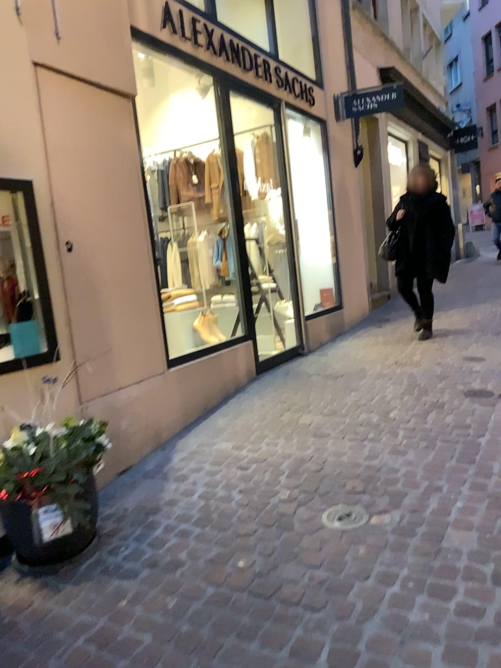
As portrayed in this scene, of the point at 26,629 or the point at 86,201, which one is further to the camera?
the point at 86,201

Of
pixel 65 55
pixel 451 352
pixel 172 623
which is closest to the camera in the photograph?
pixel 172 623

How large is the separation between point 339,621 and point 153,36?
3616 millimetres

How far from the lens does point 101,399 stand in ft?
10.2

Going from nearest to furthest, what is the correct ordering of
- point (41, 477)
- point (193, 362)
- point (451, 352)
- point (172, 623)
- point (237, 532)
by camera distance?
point (172, 623), point (41, 477), point (237, 532), point (193, 362), point (451, 352)

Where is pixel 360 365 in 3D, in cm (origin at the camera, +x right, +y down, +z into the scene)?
(96, 34, 478)

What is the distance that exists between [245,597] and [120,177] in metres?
2.42

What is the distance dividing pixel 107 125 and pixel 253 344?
85.1 inches

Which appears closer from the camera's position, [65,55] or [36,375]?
[36,375]

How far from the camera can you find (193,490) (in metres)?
2.85

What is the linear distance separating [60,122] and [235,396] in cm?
227

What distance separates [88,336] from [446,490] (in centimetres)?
199

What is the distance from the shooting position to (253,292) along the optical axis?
478 centimetres

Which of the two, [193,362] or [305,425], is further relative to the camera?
[193,362]

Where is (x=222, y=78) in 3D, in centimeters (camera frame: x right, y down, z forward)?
(-22, -202, 448)

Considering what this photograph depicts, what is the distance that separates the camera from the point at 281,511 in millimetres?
2545

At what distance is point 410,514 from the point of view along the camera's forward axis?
2391 millimetres

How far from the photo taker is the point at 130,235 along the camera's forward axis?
11.1ft

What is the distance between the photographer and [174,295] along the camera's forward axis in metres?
4.53

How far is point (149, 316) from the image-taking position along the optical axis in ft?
11.4

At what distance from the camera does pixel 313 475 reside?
9.40 ft

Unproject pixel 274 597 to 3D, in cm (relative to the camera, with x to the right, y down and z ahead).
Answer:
(9, 97, 196)

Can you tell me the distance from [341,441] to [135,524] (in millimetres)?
1289
